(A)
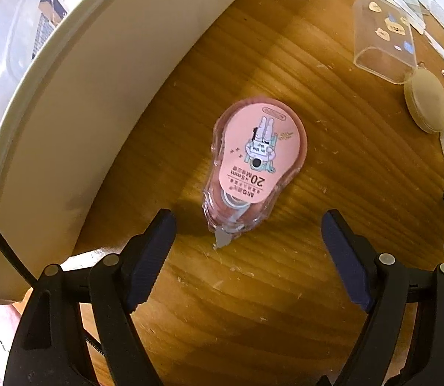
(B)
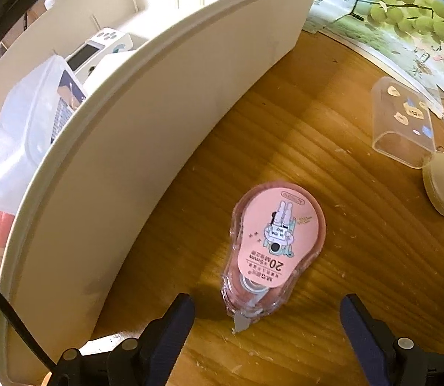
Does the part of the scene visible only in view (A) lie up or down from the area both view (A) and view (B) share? down
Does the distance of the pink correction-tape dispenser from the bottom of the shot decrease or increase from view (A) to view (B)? decrease
